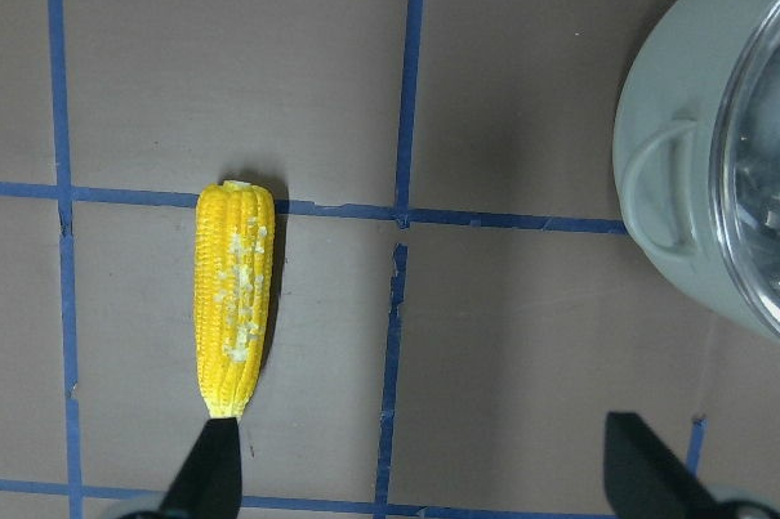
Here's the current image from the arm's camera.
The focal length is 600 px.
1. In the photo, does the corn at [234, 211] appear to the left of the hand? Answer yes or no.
yes
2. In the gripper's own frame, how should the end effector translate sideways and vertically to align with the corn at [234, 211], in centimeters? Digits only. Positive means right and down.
-10.1, -3.4
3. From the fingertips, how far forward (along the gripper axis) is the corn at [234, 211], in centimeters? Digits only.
22.4
